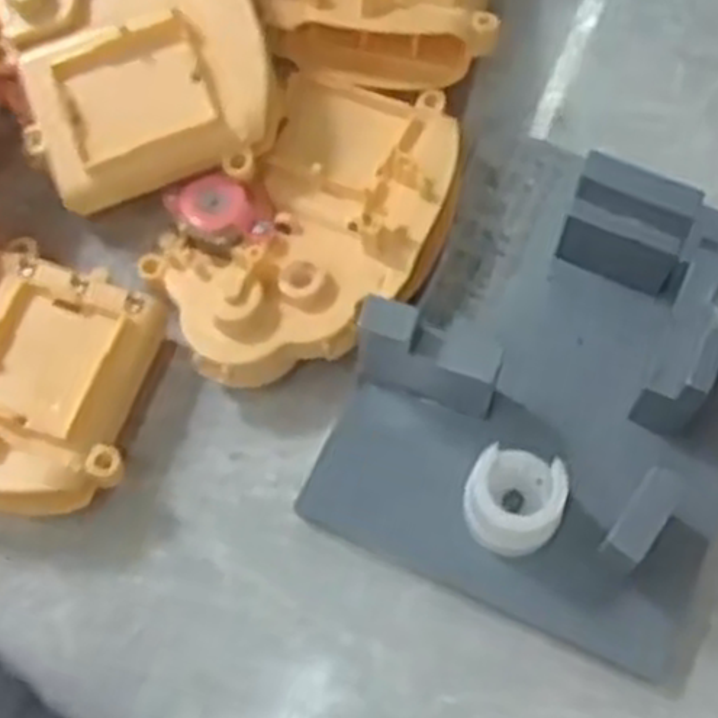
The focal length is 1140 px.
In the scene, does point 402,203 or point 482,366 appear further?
point 402,203

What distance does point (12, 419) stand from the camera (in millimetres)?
310

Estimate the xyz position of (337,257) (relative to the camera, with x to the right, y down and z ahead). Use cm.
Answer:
(-0.6, -3.0, 32.9)

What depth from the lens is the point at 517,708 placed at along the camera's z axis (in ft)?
1.012

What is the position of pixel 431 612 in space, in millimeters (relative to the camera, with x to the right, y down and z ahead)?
(20, 69, 316)

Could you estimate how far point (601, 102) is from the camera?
37.2 cm

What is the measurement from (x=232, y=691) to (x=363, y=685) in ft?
0.115

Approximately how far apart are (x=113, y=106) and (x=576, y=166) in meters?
0.142

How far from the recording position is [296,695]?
312mm

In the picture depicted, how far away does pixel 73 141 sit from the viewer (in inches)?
12.39

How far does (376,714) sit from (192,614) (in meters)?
0.057

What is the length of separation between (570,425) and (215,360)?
0.335 ft

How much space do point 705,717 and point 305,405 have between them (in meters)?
0.139

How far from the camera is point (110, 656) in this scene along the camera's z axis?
318mm

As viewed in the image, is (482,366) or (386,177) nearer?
(482,366)

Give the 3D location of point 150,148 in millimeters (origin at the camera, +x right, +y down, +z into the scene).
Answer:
(-58, -58, 314)

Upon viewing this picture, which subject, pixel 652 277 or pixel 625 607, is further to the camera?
pixel 652 277

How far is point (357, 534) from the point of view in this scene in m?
0.325

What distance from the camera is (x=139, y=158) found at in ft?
1.032

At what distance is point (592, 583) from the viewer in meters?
0.309

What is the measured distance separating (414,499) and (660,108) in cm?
15.6
